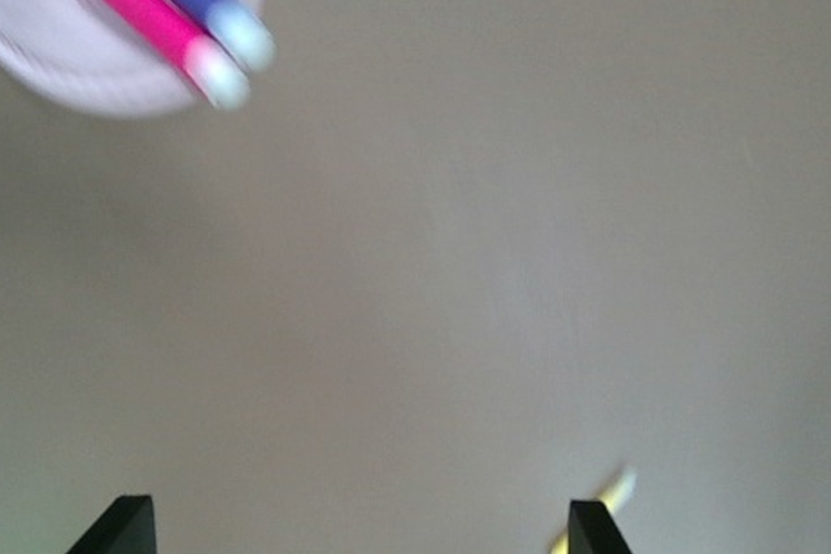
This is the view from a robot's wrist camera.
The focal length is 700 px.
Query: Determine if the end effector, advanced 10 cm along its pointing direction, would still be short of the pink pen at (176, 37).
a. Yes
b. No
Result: b
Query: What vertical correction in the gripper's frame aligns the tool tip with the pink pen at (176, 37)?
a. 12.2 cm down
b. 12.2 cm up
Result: b
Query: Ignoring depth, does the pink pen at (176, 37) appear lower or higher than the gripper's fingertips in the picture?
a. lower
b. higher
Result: b
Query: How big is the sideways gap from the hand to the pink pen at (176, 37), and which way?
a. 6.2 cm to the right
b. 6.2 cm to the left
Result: b
